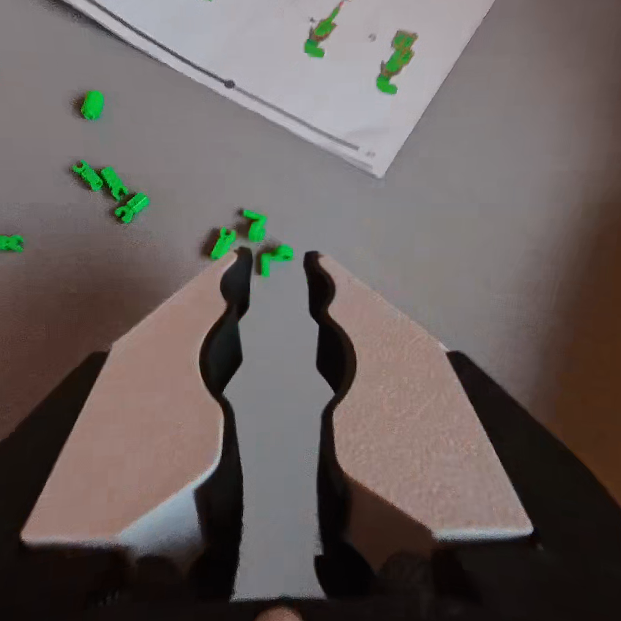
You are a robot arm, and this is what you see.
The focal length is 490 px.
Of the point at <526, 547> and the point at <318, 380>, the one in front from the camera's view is the point at <526, 547>.
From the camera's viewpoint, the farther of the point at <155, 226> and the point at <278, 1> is the point at <278, 1>.
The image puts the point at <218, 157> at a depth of 8.4 inches.
